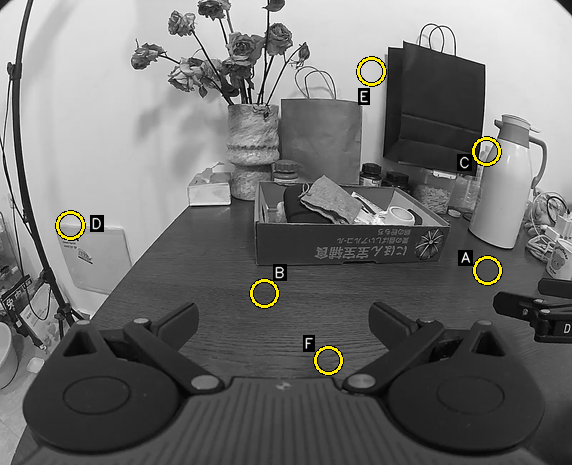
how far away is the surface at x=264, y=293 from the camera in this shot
33.8 cm

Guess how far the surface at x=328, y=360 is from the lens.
24.6 cm

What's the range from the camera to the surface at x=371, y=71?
59.6 cm

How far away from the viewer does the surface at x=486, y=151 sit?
62.9 cm

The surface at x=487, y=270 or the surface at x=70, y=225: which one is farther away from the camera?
The surface at x=70, y=225

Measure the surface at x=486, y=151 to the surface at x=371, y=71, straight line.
43.7 cm

